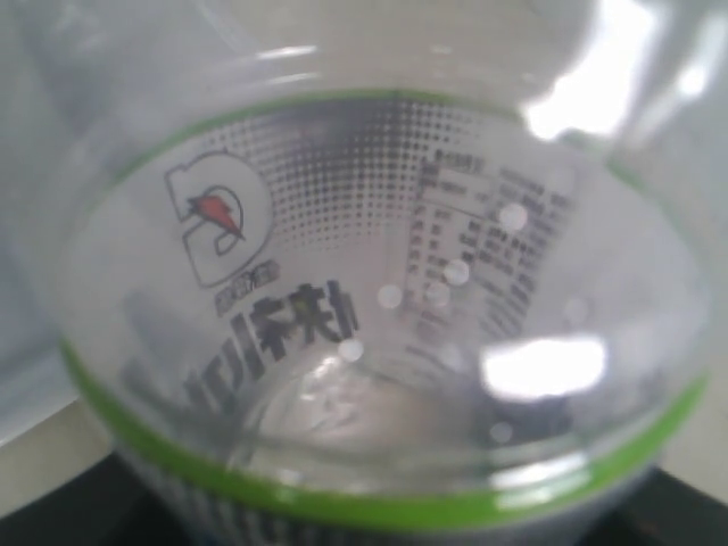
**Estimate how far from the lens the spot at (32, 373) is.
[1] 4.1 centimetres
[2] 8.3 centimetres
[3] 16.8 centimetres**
3

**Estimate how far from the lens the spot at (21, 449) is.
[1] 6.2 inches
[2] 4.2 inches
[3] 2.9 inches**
1

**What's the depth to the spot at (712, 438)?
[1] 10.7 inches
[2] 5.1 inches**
1

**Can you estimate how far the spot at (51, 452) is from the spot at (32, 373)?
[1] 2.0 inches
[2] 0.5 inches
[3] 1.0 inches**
3

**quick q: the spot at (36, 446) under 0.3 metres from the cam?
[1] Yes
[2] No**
1

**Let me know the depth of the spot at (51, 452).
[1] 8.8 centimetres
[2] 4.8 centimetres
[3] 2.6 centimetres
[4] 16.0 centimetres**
4

